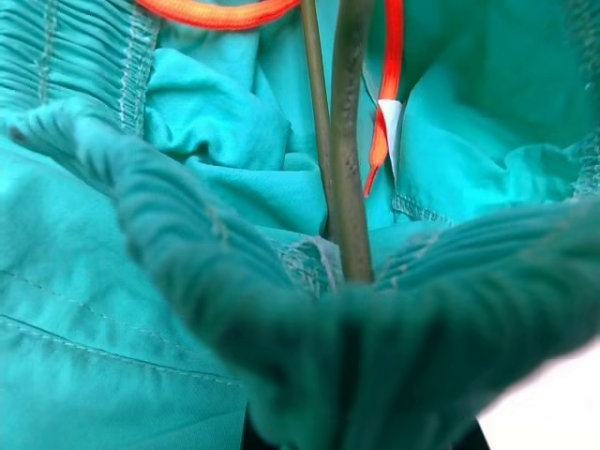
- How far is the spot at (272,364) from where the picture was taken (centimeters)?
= 7.9
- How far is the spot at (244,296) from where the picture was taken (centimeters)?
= 8.8
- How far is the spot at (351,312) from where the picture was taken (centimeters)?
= 6.8
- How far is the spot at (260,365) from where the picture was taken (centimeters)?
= 8.0
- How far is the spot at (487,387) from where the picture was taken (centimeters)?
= 7.3
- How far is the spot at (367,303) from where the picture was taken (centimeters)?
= 7.0
